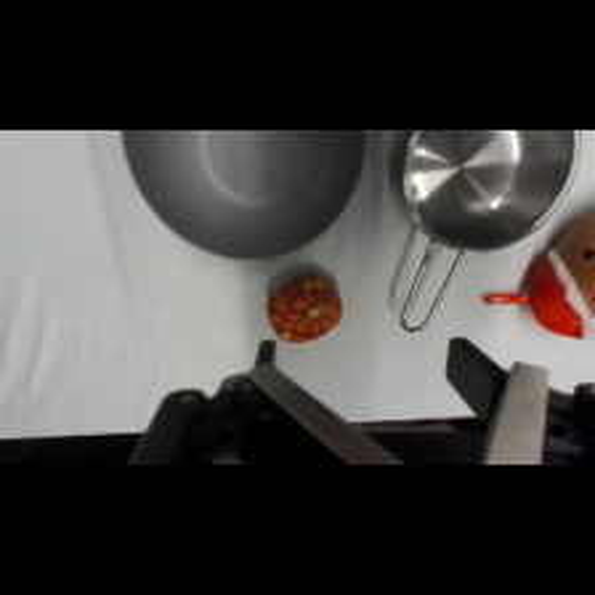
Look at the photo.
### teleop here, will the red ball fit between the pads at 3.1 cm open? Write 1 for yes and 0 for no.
0

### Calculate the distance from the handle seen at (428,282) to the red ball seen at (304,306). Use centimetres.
approx. 13.8 cm

